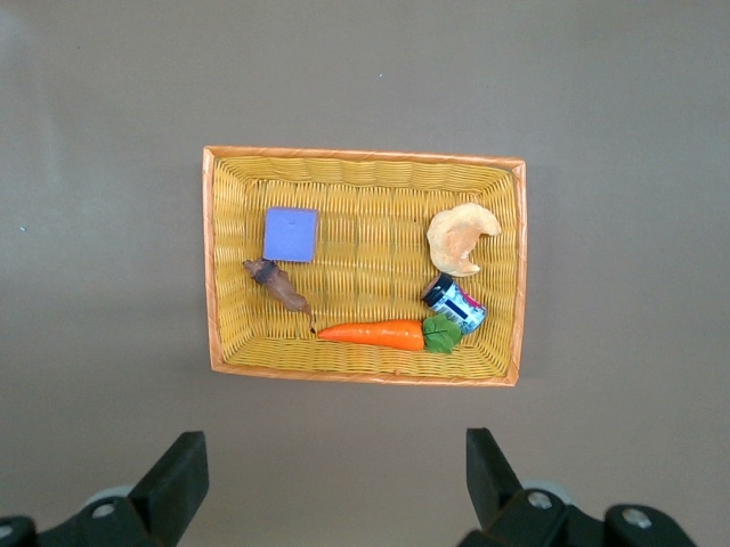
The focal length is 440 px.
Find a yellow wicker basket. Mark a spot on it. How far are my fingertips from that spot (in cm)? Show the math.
Where the fingertips would meet: pixel (338, 435), depth ≈ 16.4 cm
Yellow wicker basket: pixel (376, 199), depth ≈ 59.3 cm
Ahead = object depth − fingertip depth = 59.3 − 16.4 = 42.9 cm
Right of the fingertips ≈ 2.3 cm
Down from the fingertips ≈ -16.1 cm
Total distance = √(ahead² + right² + down²) = √(42.9² + 2.3² + (-16.1)²) = 45.9 cm
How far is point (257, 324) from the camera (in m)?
0.611
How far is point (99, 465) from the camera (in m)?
0.639
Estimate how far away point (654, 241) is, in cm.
59.5
